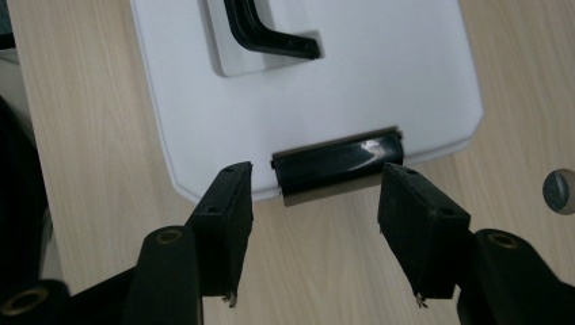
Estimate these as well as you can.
Which one is more in the foreground, point (x=463, y=80) or point (x=23, y=69)?
point (x=463, y=80)
distance from camera to point (x=323, y=293)? (in millimetres)
294
What depth does the camera see point (x=19, y=114) at? (in millimetres)
356
Where along the depth axis is point (x=31, y=260), counting from the camera? (in millimetres)
338
